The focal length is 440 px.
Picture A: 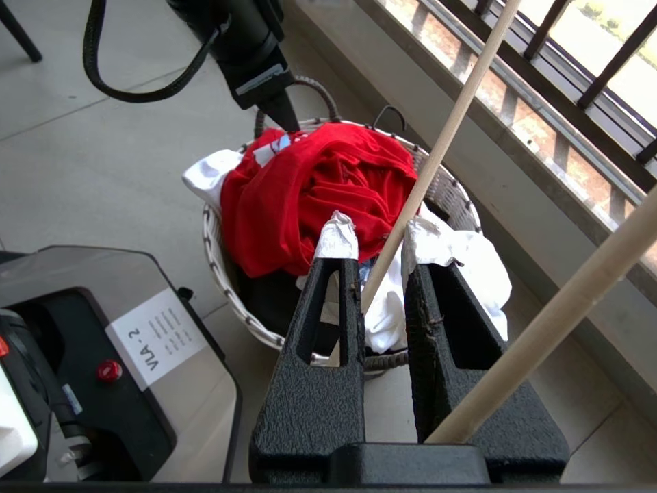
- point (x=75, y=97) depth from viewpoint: 41.6 inches
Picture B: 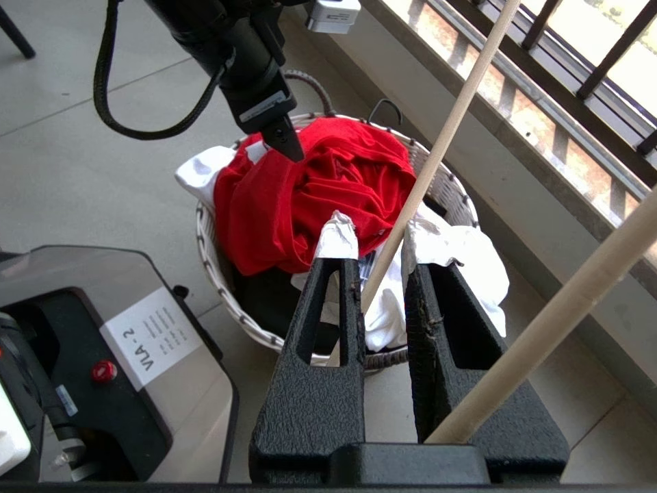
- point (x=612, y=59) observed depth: 26.4 inches
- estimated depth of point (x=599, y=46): 28.2 inches
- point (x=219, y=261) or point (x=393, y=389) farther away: point (x=393, y=389)
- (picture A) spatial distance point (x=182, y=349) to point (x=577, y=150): 27.4 inches
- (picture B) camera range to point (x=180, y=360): 22.5 inches
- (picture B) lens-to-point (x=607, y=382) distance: 33.2 inches
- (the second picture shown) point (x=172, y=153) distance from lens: 39.3 inches
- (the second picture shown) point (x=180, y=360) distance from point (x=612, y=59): 30.0 inches
